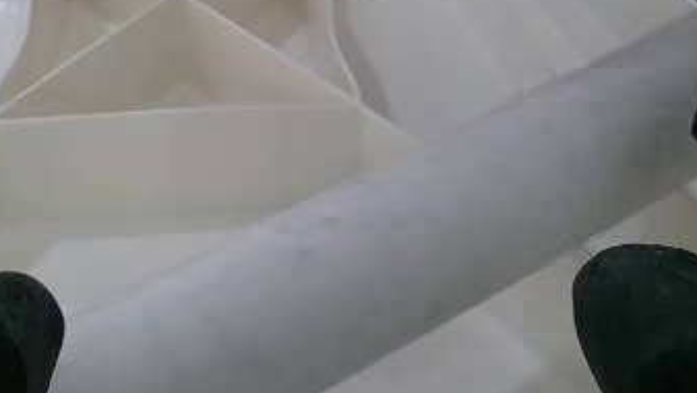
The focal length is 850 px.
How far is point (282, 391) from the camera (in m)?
0.118
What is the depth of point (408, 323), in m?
0.126
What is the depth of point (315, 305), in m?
0.119
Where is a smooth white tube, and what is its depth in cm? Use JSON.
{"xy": [187, 365], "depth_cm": 11.2}
